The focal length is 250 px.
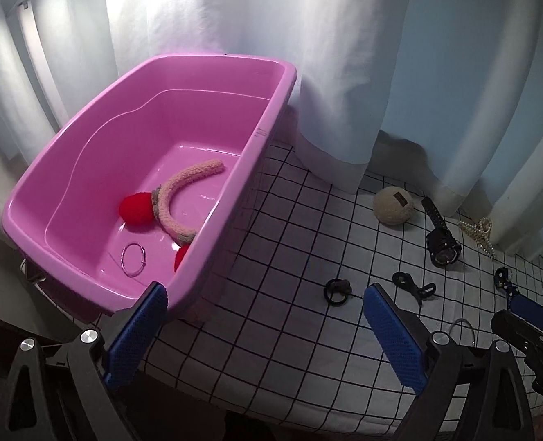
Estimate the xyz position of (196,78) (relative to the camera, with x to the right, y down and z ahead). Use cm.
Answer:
(-12.2, -23.0, 34.9)

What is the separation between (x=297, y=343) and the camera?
0.945ft

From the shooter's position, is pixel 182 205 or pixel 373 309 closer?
pixel 373 309

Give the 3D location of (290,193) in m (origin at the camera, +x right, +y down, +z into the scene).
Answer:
(0.032, -0.045, 0.413)

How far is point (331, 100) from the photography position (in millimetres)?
297

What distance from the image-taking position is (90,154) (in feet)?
0.878

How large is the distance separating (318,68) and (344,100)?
0.056 metres

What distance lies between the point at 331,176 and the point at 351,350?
10.84 inches

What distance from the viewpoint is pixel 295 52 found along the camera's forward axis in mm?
328

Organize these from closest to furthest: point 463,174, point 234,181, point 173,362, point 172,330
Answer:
point 234,181, point 173,362, point 172,330, point 463,174

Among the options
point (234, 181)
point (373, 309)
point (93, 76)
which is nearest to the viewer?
point (373, 309)

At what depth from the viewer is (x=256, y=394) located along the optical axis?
24.9 centimetres

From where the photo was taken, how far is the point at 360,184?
1.435ft

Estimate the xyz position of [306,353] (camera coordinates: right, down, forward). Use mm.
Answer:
(44, 166, 281)

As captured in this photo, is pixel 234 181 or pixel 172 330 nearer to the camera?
pixel 234 181

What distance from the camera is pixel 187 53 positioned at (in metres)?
0.320

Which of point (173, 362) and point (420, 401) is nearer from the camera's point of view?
point (420, 401)

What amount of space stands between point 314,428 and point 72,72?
70.4 cm

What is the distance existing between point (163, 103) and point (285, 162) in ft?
0.815

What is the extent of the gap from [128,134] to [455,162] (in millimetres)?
521

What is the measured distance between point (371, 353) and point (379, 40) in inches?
14.98

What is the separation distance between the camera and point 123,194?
13.94 inches

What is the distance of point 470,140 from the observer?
0.271m
